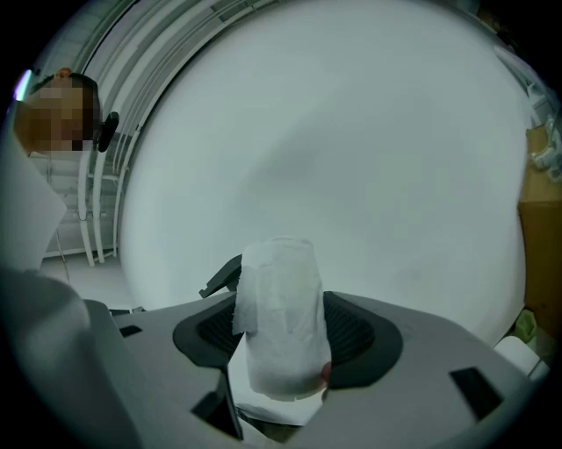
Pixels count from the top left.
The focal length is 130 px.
Find the distance between the new roll at (279, 307) and the camera. Give it in meters. No need to be exact.
=> 0.09 metres
If you measured from the camera, would point (391, 285) or point (170, 203) be closer?
=> point (391, 285)
Okay, point (202, 135) versus point (320, 113): which one's closer to the camera?
=> point (320, 113)
Estimate, in the real 3D scene, the distance from the new roll at (279, 307) to point (311, 319). Give it in meters. No need to be exact.
=> 0.03 metres
Tell me which of point (375, 174) and point (252, 153) sits nearer to the lens.
=> point (375, 174)
0.043 metres — is point (311, 319) closer than that to the camera?
=> no
What's the length of the vector from point (170, 203) to point (252, 153) in meters? No need to be exact.
=> 0.44 metres
